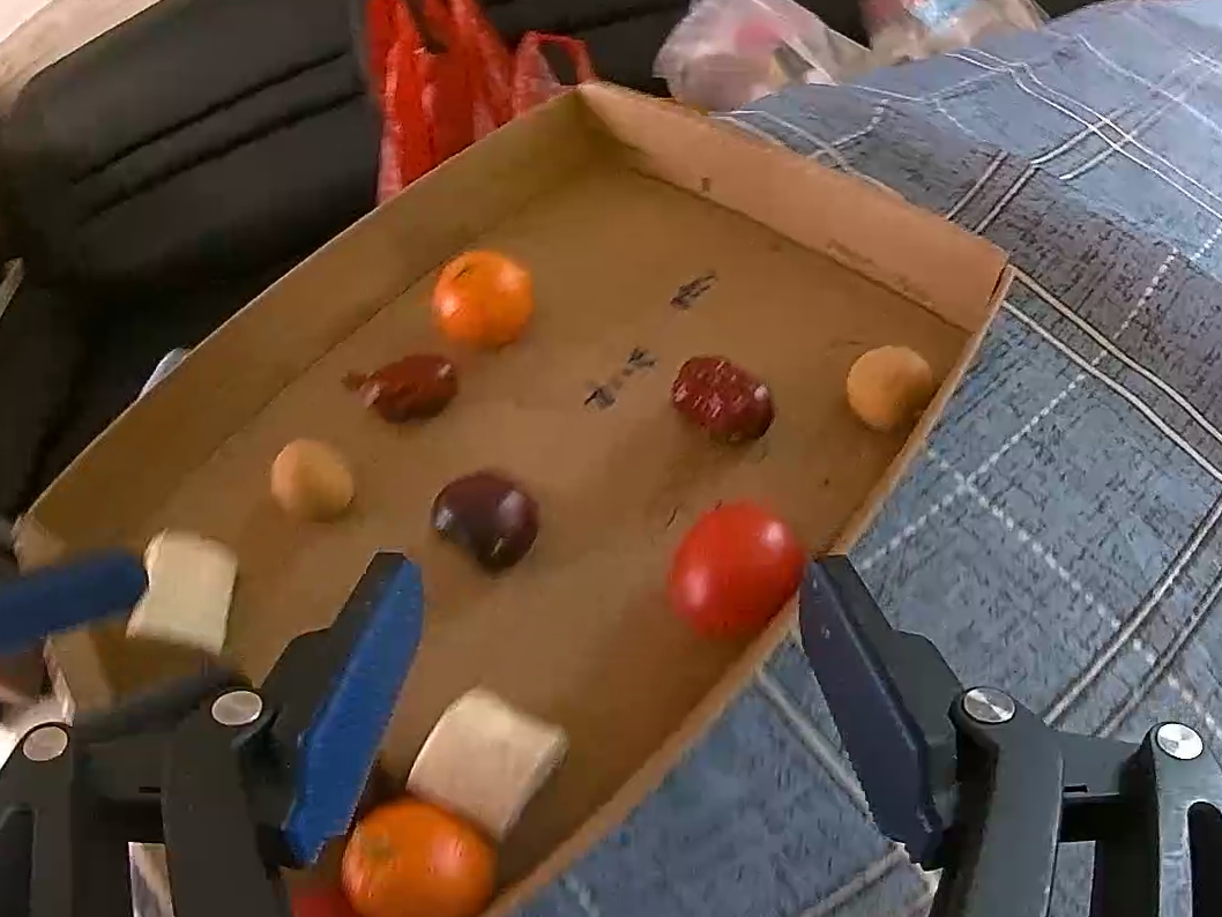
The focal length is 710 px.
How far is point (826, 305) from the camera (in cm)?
24.0
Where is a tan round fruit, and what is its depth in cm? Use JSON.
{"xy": [892, 380], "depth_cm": 19.5}
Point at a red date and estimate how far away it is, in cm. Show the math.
Location: (718, 395)
Edge pixels: (679, 370), (767, 429)
Size in the image = sqrt((767 - 679)^2 + (429 - 370)^2) = 106 px
Actual size: about 3.2 cm
Distance = focal length * actual size / size in the image = 710 * 3.2 / 106 = 21.4 cm
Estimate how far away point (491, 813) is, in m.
0.137
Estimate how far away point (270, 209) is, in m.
1.048
